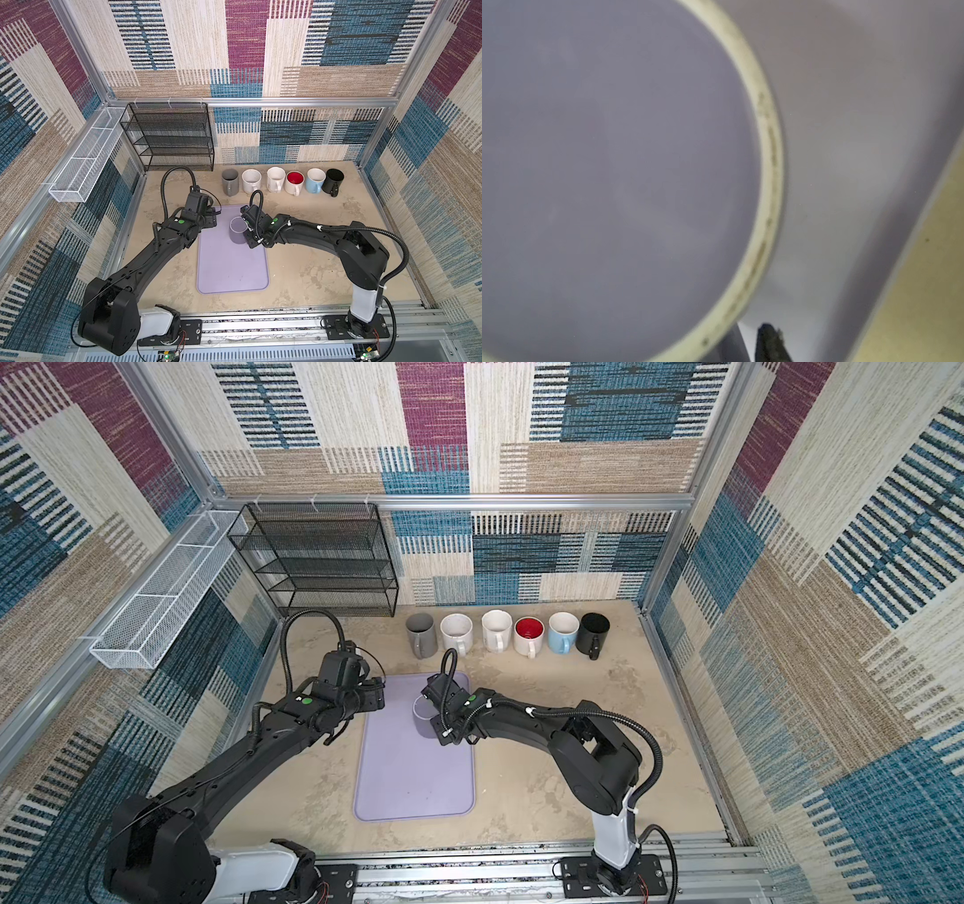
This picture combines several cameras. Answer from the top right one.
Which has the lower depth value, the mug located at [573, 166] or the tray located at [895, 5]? The mug is the nearer one.
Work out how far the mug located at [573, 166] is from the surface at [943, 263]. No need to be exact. I'd say 15cm.
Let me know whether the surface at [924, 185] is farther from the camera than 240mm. No
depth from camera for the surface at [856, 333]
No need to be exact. Close to 13cm.
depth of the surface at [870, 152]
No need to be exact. Approximately 13cm.
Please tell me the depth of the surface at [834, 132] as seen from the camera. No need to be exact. Maybe 13cm.
